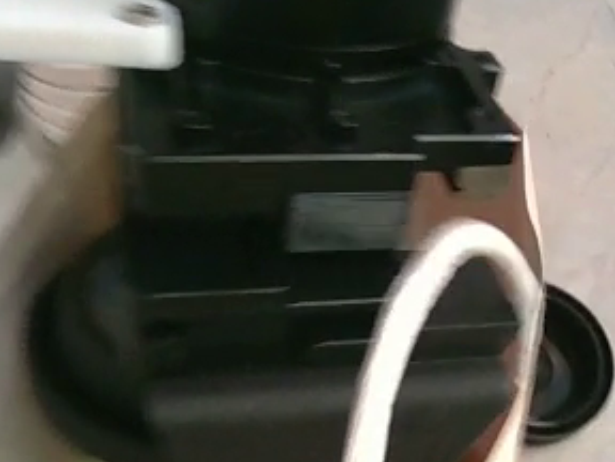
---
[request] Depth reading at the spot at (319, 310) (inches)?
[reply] approx. 5.2 in
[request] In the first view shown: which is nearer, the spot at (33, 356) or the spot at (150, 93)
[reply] the spot at (150, 93)
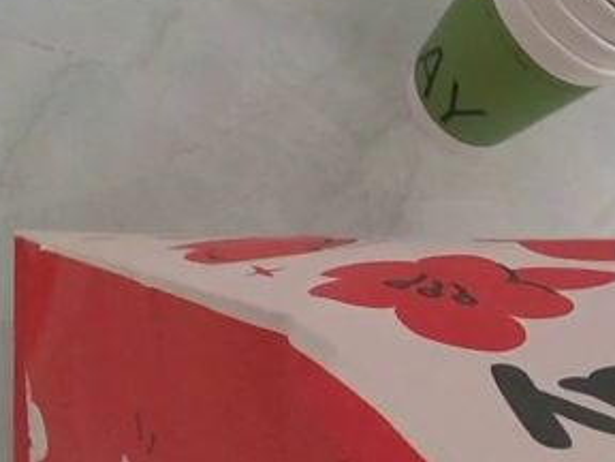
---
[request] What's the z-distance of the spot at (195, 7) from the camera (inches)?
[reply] approx. 16.7 in
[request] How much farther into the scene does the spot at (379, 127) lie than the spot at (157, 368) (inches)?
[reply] approx. 11.0 in
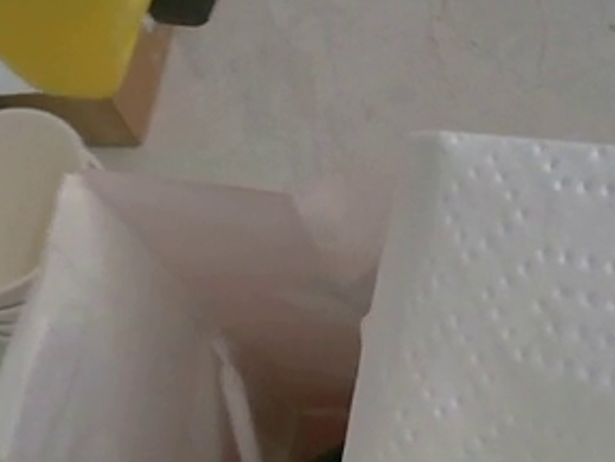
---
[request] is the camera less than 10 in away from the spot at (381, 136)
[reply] nope
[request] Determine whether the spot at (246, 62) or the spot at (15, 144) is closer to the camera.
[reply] the spot at (15, 144)
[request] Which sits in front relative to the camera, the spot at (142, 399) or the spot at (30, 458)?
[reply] the spot at (30, 458)
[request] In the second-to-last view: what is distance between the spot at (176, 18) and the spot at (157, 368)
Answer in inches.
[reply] approx. 11.3 in
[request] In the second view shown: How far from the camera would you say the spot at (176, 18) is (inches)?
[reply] approx. 16.5 in
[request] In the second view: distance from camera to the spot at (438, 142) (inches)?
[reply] approx. 17.8 in
